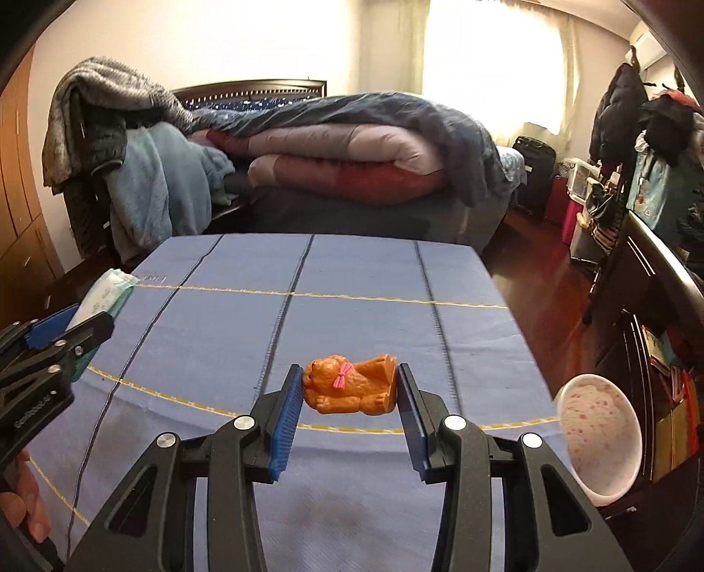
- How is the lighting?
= Bright window, overexposed at the back
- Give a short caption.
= A gripper holds up a little toy animal in a cluttered bedroom.
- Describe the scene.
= A gripper holds a small orange-brown animal figure over a blue-grey surface marked with black and yellow lines. Behind it is a bed piled with folded bedding, in a room with a bright window. Clothes hang on the right, and a second gripper at the left holds a pale packet-like item.
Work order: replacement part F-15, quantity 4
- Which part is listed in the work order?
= F-15
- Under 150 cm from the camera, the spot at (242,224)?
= yes
